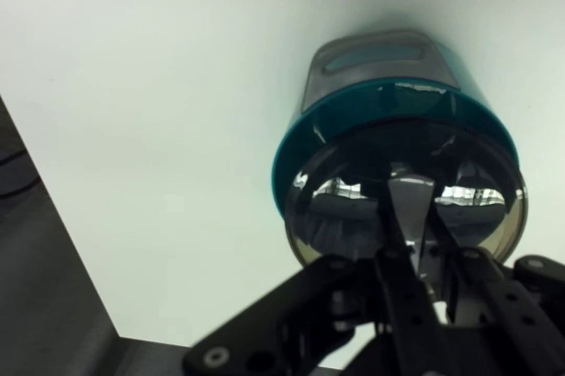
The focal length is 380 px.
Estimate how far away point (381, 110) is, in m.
0.150
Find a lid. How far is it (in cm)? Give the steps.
Location: (429, 150)
Edges: (288, 193), (524, 188)
Size in pixels = √((524 − 288)² + (193 − 188)²) = 236 px
Real size ≈ 10.0 cm
Depth = focal length × real size / size in pixels = 380 × 10.0 / 236 = 16.1 cm
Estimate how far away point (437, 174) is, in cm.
15.7
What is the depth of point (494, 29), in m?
0.205
